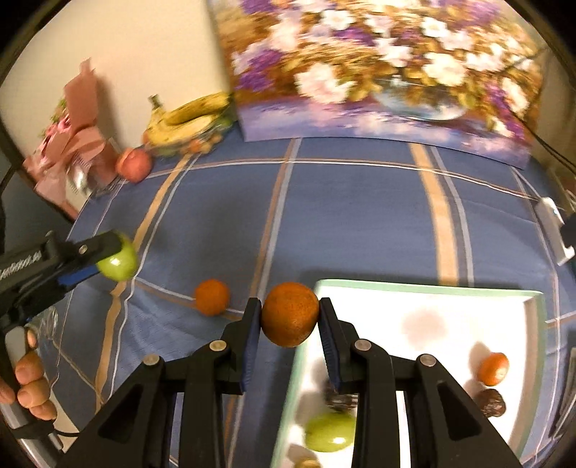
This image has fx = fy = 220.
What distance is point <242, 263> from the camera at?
24.7 centimetres
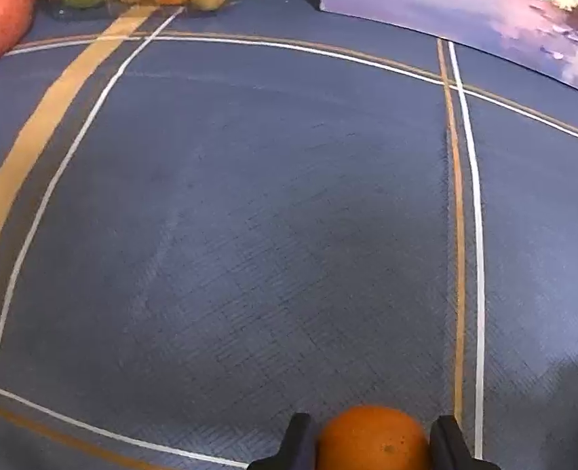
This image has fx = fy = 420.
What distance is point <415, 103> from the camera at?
22.1 centimetres
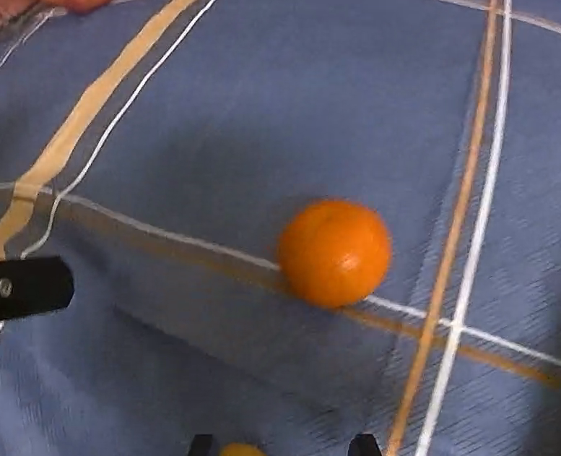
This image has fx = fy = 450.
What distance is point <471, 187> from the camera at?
17.5 centimetres
